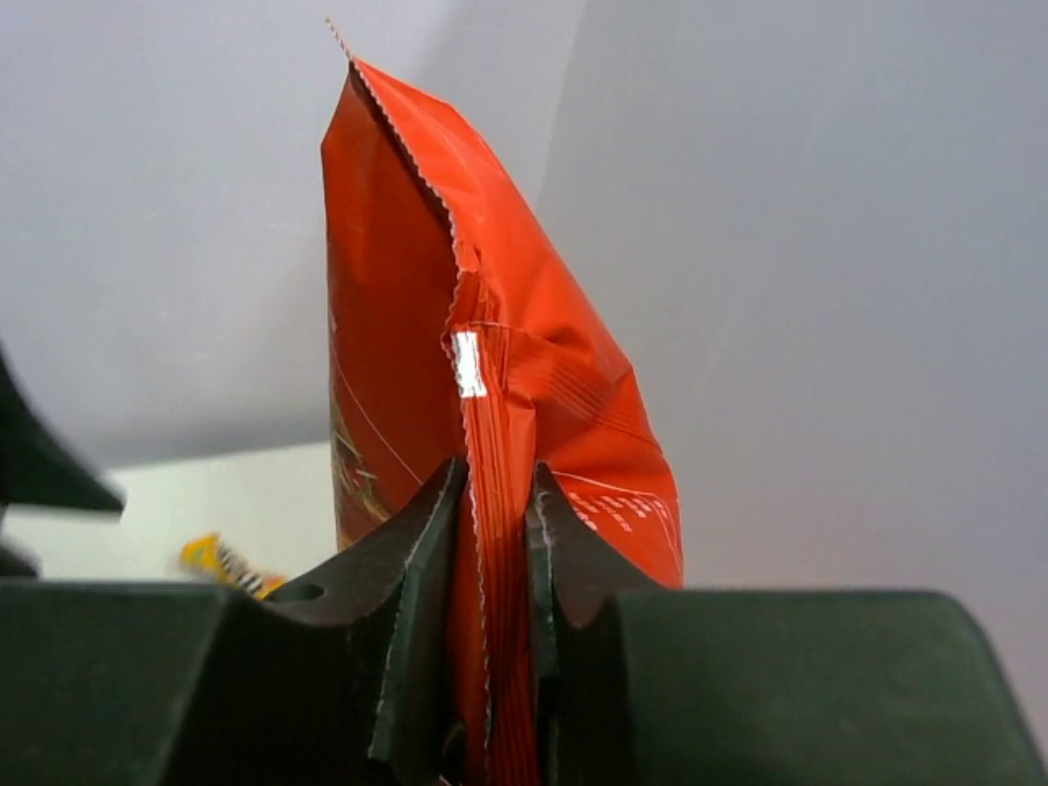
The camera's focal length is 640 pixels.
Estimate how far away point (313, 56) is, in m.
0.699
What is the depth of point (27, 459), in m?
0.366
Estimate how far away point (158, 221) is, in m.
0.730
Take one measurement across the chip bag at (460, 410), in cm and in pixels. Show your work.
Physical size ≈ 7.8 cm
Endpoints: (336, 477), (606, 332)
Size in the image = √((606 - 336)² + (477 - 332)²) = 306 px
